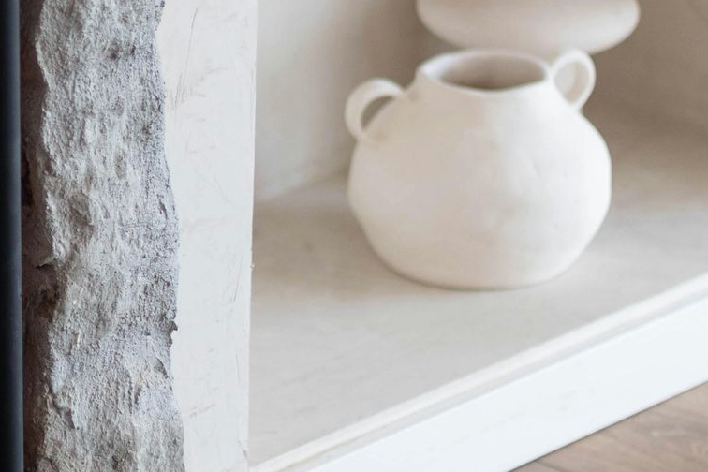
Width-wise, the white ceramic vase at (x=480, y=169) comes in at 0.19 metres.
In terms of distance to the camera, between the white ceramic vase at (x=480, y=169) and the fireplace screen leg the larger belongs to the white ceramic vase.
